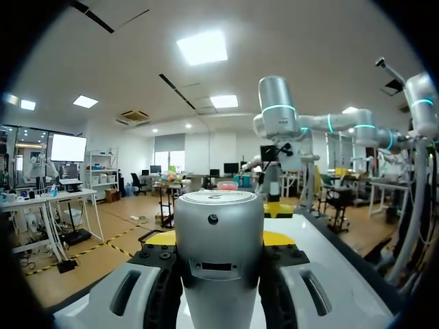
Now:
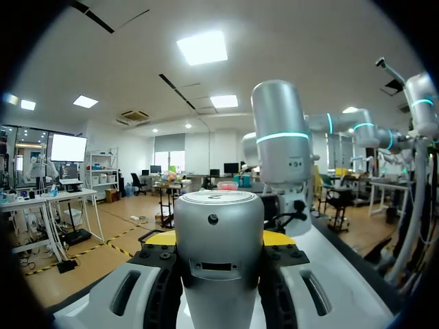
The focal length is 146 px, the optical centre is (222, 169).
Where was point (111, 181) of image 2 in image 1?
[111, 181]
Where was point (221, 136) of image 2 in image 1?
[221, 136]
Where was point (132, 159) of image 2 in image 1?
[132, 159]
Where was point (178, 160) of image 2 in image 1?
[177, 160]
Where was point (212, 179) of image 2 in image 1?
[212, 179]
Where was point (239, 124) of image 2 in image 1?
[239, 124]
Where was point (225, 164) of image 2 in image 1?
[225, 164]
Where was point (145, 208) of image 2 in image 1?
[144, 207]
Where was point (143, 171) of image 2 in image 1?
[143, 171]
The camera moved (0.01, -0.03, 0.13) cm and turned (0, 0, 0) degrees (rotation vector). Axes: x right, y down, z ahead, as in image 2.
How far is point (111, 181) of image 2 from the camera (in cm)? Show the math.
Same point in image 1: (111, 181)
Lens distortion: too large to triangulate
Depth by eye ~ 360.5 cm
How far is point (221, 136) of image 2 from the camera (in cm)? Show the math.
Same point in image 1: (221, 136)
Lens distortion: small
Corrected for the turn = (221, 136) rotated by (0, 0, 0) degrees = (221, 136)
Shift in x = 221 - 221 = 0 px, too small to triangulate
Depth by eye ~ 502.1 cm
